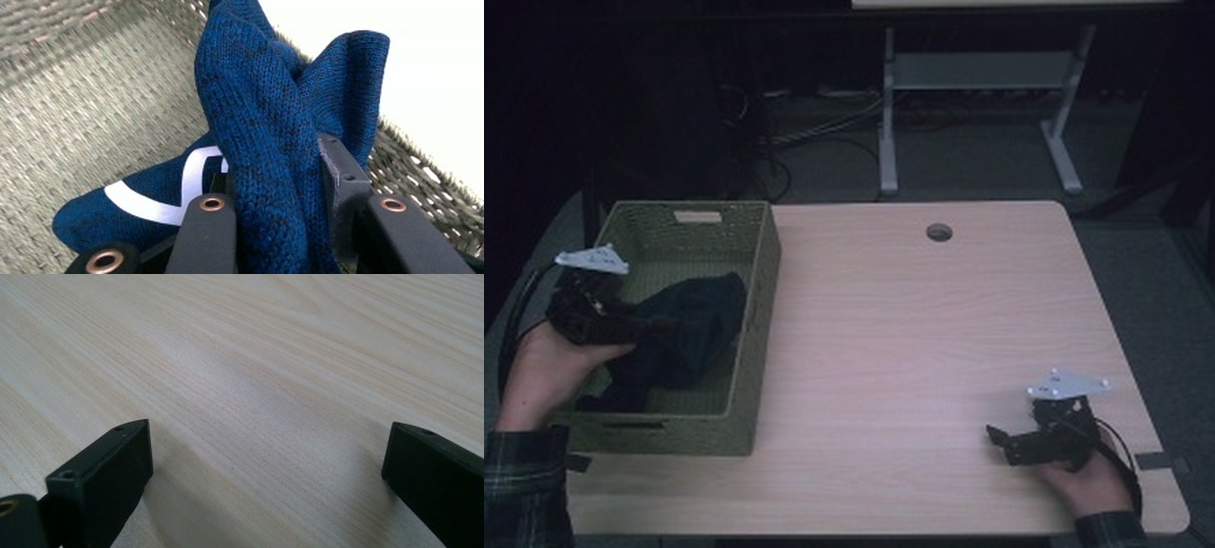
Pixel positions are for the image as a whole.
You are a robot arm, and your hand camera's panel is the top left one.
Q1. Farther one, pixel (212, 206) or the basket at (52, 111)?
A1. the basket at (52, 111)

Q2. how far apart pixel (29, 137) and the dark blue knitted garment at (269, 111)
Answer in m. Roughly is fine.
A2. 0.26 meters

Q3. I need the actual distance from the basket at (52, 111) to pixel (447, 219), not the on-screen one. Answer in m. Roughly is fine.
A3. 0.33 meters

